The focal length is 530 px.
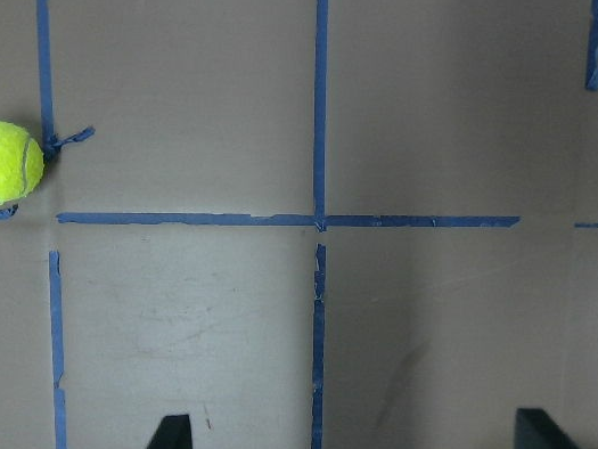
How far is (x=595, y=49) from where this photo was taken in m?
0.471

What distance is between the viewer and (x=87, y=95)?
1.535 feet

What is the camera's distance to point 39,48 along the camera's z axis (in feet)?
1.521

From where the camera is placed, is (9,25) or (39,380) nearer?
(9,25)

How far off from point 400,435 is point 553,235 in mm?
239

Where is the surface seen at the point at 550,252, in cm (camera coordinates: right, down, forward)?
(23.5, 2.6, 48.9)

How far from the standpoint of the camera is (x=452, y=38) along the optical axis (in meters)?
0.468

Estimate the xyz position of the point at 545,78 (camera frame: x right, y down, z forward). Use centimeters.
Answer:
(22.1, -13.2, 47.3)

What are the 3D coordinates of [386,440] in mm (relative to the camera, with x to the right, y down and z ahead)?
(85, 208, 504)

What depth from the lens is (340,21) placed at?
1.527 ft

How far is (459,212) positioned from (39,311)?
39.6 cm

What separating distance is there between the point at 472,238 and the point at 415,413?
17.6 centimetres

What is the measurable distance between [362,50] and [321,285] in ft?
0.701

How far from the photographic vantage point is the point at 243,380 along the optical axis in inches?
19.51

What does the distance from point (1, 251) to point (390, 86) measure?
14.92 inches

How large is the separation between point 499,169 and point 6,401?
0.505m

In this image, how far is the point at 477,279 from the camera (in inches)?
19.31

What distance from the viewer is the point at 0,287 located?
0.483 m

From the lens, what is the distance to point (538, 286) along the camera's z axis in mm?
492
